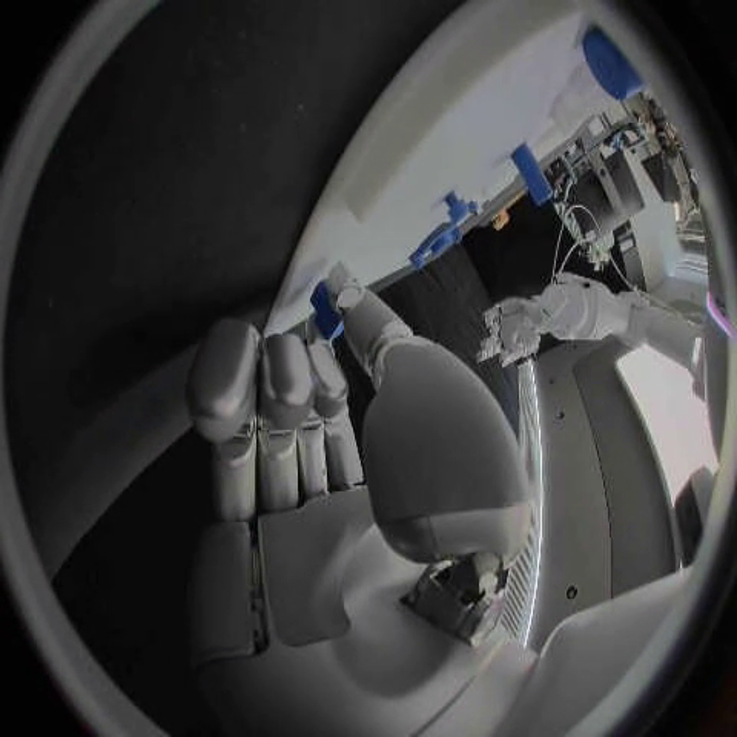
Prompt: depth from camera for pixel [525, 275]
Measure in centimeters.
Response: 219.3

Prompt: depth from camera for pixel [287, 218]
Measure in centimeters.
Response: 6.3

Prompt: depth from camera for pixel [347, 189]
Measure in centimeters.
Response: 6.0

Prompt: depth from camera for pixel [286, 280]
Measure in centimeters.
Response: 9.2

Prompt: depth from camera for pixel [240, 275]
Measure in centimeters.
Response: 7.0

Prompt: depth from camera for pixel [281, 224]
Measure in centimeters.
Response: 6.3

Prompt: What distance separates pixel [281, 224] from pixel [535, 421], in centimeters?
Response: 292.5

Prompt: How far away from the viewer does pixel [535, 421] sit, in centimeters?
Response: 197.9

